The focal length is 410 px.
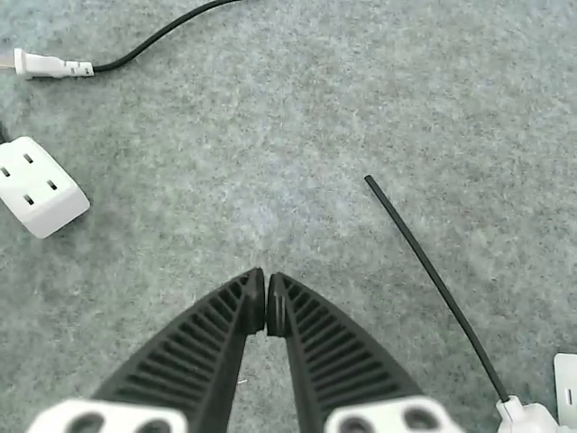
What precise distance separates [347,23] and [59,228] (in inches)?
8.72

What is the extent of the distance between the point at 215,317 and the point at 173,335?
1.2 centimetres

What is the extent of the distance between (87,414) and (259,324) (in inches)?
2.14

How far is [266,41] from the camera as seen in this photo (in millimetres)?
269

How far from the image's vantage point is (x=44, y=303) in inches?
7.84

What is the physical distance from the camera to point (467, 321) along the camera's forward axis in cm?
21.2

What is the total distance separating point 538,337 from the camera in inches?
8.44

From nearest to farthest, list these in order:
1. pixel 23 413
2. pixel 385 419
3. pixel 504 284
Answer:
1. pixel 385 419
2. pixel 23 413
3. pixel 504 284

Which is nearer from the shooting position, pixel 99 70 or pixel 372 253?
pixel 372 253

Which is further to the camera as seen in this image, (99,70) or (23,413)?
(99,70)

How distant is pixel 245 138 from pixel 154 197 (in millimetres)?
62

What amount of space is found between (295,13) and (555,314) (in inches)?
9.65

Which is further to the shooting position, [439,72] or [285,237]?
[439,72]

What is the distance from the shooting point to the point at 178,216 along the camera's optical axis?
0.220 meters

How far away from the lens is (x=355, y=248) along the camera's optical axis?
0.223 m

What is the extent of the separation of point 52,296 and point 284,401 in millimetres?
124

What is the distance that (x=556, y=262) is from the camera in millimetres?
231

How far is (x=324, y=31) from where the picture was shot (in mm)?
276

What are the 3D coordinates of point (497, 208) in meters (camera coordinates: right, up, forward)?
(0.118, 0.005, 0.239)

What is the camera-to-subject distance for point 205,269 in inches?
8.33

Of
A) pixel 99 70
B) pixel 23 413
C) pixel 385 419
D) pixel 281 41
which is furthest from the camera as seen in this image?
pixel 281 41

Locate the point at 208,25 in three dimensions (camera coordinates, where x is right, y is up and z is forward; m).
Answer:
(-0.058, 0.126, 0.269)

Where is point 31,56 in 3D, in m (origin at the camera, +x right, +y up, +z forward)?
(-0.149, 0.090, 0.227)
